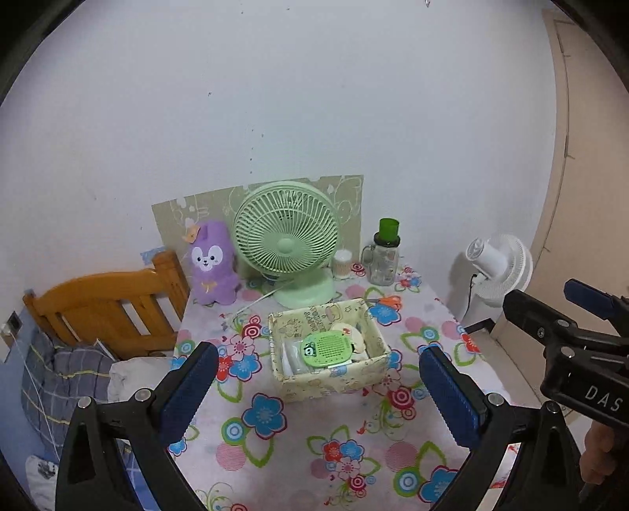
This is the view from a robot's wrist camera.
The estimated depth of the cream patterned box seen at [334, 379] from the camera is 37 centimeters.
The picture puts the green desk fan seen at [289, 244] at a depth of 45 centimeters.
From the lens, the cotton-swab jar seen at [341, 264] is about 68 centimeters away.
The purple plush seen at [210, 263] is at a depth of 58 centimeters.
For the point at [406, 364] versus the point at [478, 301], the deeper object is the point at [478, 301].
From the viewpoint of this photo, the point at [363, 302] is 49 centimeters away.
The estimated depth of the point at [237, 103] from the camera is 45 centimeters.
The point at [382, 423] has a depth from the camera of 36 centimeters.
